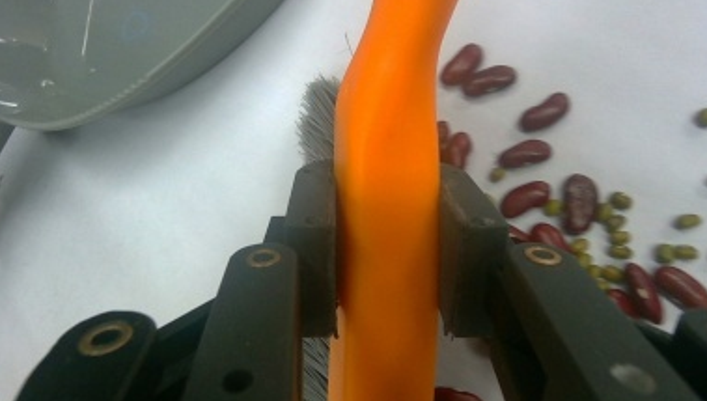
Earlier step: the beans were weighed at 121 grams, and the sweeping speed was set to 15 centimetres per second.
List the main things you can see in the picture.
Gripper fingers, orange-handled brush, red beans, small green beans, grey plastic object, white surface
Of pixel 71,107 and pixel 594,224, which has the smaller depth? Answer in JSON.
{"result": "pixel 594,224"}
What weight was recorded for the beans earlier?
The beans were recorded at 121 grams.
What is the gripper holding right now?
The gripper is holding a brush by its orange handle.
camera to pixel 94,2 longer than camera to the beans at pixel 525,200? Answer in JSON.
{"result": true}
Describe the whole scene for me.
Two dark gripper fingers are closed around an orange handle with grey bristles behind it. Dark red beans and small green ones are scattered on a white surface to the right. Part of a smooth grey plastic object shows at the top left.
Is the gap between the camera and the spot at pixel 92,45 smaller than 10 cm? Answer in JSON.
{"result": false}
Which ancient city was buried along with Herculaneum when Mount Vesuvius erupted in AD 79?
Pompeii
